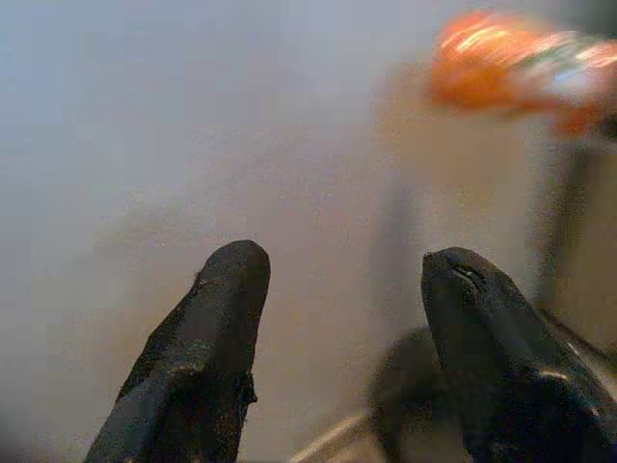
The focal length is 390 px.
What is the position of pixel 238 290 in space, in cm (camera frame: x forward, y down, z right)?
(7.6, 1.1, -1.4)

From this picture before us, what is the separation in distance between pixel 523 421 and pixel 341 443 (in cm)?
67.6

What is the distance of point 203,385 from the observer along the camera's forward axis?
0.201 ft

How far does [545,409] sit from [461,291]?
1.00 inches

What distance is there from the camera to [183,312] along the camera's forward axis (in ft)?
0.233

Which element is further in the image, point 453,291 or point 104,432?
point 453,291

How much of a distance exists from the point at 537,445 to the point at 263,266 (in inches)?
2.56

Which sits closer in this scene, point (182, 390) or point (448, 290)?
point (182, 390)

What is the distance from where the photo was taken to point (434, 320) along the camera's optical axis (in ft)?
0.313

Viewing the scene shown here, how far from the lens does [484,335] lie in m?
0.068

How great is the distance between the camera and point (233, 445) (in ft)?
0.241

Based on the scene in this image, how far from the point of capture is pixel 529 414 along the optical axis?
0.198 ft

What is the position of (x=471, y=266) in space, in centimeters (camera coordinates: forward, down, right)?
(8.1, 0.7, 3.3)

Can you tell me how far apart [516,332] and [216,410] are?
0.052 m

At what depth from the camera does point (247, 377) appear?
8.0 cm

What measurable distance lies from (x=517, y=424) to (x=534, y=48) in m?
0.230

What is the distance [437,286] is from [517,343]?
2.9 cm

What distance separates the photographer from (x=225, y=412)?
0.069 m

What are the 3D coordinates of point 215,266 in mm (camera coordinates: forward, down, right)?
(86, 7, -21)

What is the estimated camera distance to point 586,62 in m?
0.221
